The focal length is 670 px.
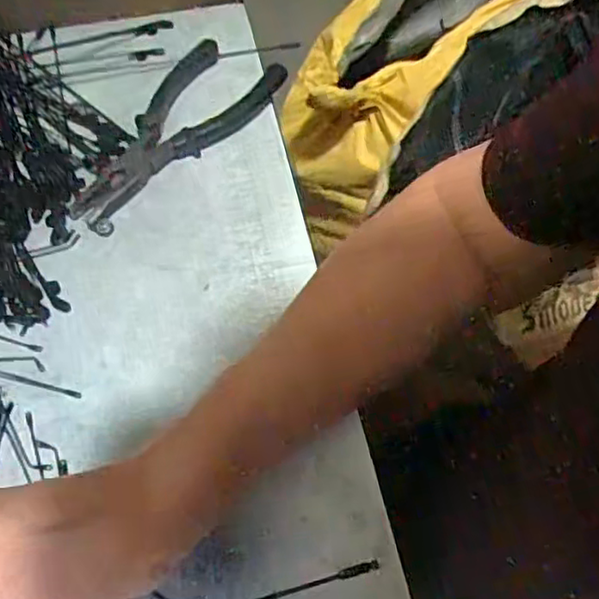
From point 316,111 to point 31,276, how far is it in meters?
0.525

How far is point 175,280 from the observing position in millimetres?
397

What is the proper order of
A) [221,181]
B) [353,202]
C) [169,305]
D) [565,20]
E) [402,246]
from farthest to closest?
1. [353,202]
2. [565,20]
3. [221,181]
4. [169,305]
5. [402,246]

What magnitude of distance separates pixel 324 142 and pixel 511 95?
9.72 inches

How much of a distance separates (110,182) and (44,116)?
0.083 metres

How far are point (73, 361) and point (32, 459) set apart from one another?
57 mm

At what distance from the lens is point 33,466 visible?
33.0cm

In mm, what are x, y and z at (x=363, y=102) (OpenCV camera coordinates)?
(80, -245, 836)

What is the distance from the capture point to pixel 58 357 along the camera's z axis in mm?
365

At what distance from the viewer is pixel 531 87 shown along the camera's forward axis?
2.465 feet

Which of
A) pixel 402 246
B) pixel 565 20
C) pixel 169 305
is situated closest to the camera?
pixel 402 246

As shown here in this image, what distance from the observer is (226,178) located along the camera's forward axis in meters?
0.448

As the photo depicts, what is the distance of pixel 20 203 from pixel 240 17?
0.264m

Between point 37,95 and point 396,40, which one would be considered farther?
point 396,40

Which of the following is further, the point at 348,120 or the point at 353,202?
the point at 353,202

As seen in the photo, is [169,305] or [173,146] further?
[173,146]

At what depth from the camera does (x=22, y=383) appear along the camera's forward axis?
0.355 m

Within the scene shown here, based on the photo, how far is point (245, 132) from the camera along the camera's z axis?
1.532 ft

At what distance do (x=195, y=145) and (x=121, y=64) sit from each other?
12.0cm

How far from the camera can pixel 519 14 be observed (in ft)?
2.329

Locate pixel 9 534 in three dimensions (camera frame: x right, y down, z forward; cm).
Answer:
(-9.2, 7.5, 21.0)

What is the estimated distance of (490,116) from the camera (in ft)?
2.516

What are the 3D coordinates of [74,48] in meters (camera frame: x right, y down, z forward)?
(-0.176, -0.196, 0.517)
